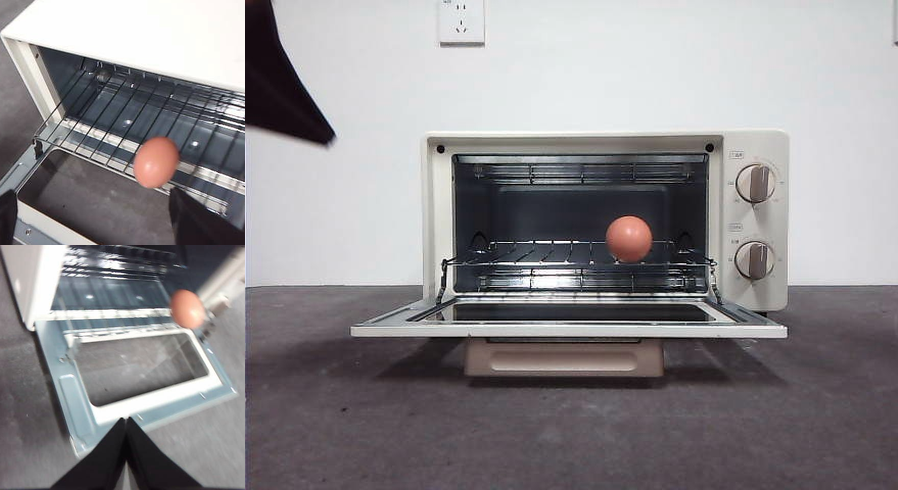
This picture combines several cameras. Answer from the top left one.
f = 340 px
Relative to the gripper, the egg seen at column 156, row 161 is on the right.
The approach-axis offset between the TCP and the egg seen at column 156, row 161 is 21.6 centimeters.
